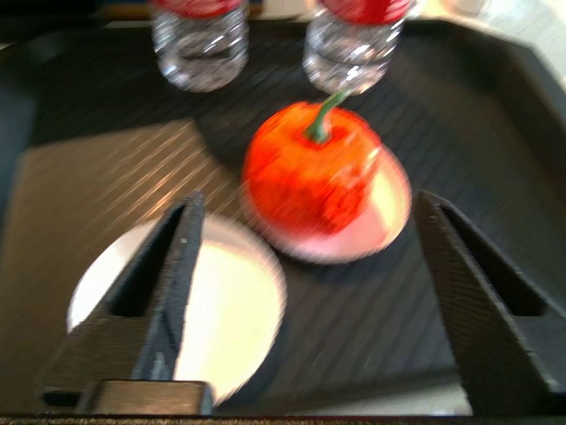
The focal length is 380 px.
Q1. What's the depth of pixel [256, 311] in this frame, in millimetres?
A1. around 221 millimetres

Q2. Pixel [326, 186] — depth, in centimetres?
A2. around 20.9 centimetres

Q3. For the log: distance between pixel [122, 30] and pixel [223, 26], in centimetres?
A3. around 11.8 centimetres

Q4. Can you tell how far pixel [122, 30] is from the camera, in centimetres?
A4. around 34.3 centimetres

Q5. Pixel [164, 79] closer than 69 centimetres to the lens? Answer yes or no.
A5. yes

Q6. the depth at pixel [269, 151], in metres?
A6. around 0.220 metres

